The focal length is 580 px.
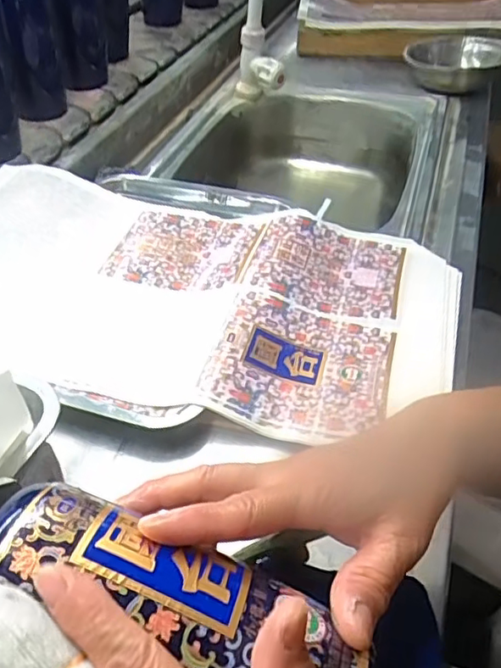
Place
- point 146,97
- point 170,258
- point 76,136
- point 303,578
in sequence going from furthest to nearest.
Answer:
point 146,97 > point 76,136 > point 170,258 > point 303,578

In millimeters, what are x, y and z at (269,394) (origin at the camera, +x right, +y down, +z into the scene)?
(14, 48, 454)

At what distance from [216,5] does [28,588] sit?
1.42m

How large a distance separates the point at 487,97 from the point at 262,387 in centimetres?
72.8

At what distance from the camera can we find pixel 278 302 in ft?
1.73

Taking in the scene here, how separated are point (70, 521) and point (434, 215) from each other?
57.7 centimetres

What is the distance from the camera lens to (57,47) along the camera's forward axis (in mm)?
859

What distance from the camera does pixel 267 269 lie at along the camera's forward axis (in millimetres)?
555

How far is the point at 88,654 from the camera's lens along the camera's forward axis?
18.5cm

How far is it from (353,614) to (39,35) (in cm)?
85.8

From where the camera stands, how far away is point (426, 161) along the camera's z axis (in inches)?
30.45

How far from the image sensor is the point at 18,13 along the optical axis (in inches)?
30.40

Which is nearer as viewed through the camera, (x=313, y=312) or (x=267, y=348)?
(x=267, y=348)

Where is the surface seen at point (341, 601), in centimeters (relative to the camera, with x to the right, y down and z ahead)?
(3.6, 10.8, 22.9)

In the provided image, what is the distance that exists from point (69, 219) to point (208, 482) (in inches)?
17.86

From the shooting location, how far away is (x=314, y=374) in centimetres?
47.8

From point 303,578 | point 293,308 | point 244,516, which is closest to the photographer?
point 244,516

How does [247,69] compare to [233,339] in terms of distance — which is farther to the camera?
[247,69]

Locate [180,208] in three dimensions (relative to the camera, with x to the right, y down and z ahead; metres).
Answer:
(-0.082, -0.144, 0.678)

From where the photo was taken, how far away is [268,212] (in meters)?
0.65

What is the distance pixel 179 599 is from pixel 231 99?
90.2 centimetres

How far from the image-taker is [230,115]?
3.180 ft

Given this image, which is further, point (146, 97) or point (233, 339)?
point (146, 97)
